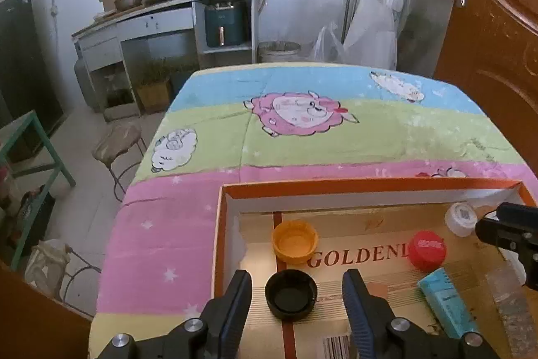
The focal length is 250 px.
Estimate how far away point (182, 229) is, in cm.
18.1
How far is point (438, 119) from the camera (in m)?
0.32
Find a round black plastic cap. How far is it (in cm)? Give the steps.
Position in the image: (291, 292)
Edges: (267, 302), (316, 286)
Apparent size = sqrt((316 - 267)^2 + (302 - 286)^2) = 52 px
True size: about 3.0 cm
Depth = focal length * true size / apparent size = 250 * 3.0 / 52 = 14.4 cm
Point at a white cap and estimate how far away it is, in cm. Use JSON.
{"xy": [461, 218], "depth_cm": 18.6}
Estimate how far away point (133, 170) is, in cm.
111.0
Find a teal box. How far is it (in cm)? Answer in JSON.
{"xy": [438, 287], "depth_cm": 14.2}
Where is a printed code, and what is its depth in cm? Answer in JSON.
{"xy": [334, 348], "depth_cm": 13.1}
